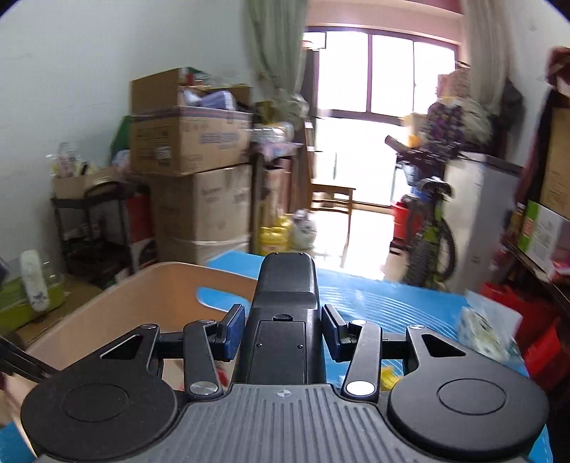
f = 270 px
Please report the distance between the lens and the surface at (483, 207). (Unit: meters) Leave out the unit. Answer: 1.082
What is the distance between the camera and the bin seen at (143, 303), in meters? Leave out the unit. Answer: 0.319
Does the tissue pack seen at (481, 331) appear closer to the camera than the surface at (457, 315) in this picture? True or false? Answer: true
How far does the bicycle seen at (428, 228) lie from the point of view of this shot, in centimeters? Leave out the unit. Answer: 91.3
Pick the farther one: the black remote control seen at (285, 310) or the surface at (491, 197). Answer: surface at (491, 197)
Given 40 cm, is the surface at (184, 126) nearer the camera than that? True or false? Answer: false
